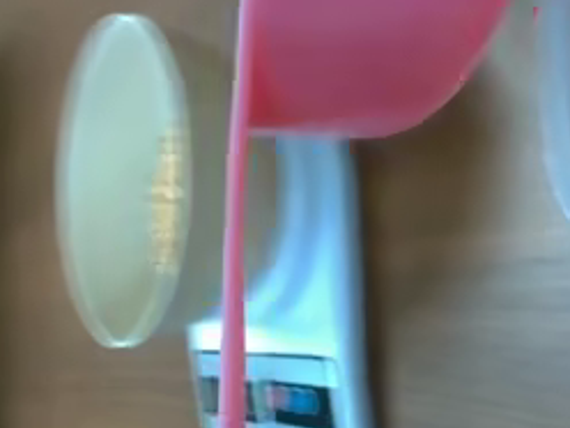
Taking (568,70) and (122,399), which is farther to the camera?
(122,399)

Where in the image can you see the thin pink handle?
(237,321)

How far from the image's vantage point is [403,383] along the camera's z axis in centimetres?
34.6

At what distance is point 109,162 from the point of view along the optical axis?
0.450m

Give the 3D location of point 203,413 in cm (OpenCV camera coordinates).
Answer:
(-5.6, 13.6, 50.0)

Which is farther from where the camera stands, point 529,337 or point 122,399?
point 122,399

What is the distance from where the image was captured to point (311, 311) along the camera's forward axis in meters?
0.370

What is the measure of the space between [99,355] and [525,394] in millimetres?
491

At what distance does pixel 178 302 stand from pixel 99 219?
0.452ft

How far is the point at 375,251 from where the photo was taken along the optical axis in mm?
365

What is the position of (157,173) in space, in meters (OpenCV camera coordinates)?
(-0.078, -0.024, 0.453)

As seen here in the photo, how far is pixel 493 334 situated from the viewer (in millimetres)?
304

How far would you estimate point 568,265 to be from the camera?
0.278 m

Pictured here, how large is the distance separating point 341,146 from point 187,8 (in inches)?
9.23

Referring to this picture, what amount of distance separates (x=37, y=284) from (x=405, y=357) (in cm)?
64.8

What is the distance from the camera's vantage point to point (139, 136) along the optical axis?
0.449 m

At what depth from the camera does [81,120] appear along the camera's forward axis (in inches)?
17.24

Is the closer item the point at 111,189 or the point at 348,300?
the point at 348,300
